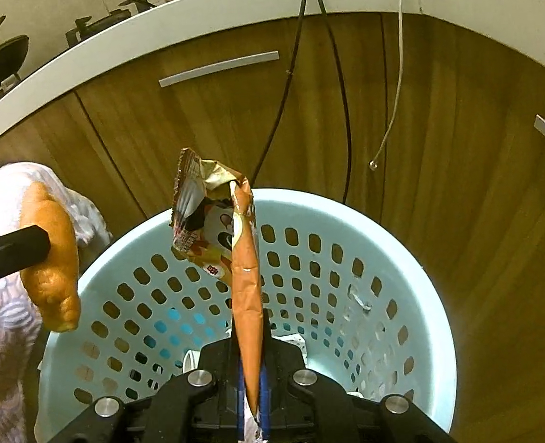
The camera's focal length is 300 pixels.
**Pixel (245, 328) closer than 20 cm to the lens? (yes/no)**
yes

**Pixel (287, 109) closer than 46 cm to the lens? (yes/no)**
yes

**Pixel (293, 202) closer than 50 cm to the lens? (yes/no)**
yes

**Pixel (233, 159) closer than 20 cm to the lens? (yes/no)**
no

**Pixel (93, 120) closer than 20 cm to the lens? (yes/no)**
no

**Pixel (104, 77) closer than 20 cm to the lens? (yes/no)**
no

